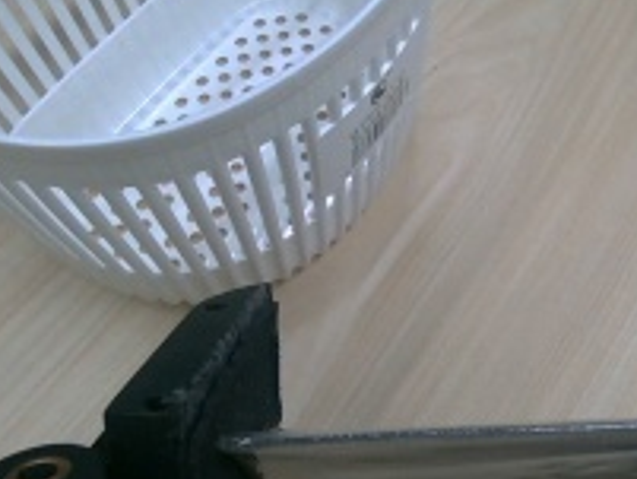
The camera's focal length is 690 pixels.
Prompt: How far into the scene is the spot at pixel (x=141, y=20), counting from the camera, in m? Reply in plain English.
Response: From where the picture was taken, the spot at pixel (x=141, y=20) is about 0.259 metres away.

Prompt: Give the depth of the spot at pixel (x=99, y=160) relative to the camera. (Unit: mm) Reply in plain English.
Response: In camera coordinates, the spot at pixel (x=99, y=160) has a depth of 150 millimetres.

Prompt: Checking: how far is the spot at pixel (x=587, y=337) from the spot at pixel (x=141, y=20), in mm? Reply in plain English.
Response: The Euclidean distance from the spot at pixel (x=587, y=337) to the spot at pixel (x=141, y=20) measures 191 millimetres.

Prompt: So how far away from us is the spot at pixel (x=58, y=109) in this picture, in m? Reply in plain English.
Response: Looking through the camera, the spot at pixel (x=58, y=109) is about 0.247 metres away.

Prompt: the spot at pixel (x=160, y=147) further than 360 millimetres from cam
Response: no

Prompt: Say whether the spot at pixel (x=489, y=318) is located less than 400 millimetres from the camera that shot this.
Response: yes

